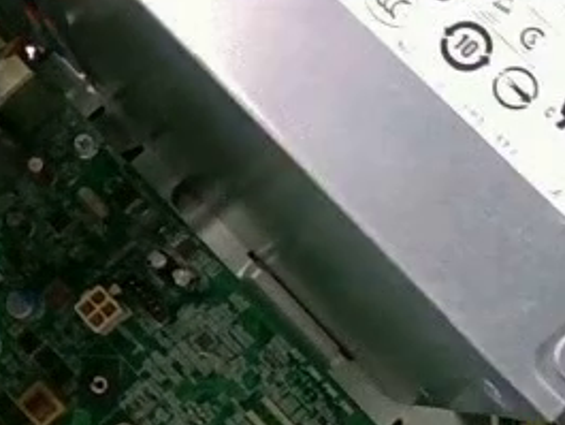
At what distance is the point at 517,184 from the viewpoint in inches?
4.22

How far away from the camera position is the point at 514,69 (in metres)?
0.110

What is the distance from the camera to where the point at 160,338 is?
0.808ft

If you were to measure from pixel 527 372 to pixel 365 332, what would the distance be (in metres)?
0.082

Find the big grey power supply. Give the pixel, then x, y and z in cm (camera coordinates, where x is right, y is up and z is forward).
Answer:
(450, 52), at (2.2, 2.1, 11.1)

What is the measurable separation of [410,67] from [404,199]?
0.058 ft

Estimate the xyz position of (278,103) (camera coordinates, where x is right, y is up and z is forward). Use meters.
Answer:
(-0.001, 0.014, 0.110)

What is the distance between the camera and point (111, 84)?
0.226 m

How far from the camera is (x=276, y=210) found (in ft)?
0.514

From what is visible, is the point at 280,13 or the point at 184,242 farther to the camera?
the point at 184,242

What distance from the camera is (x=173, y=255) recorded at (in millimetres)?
251

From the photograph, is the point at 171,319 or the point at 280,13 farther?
the point at 171,319

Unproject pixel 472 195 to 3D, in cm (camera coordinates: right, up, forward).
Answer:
(2.4, 0.2, 10.7)

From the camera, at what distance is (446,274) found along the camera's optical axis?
0.105m

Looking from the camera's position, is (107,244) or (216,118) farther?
(107,244)

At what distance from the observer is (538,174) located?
0.107 meters
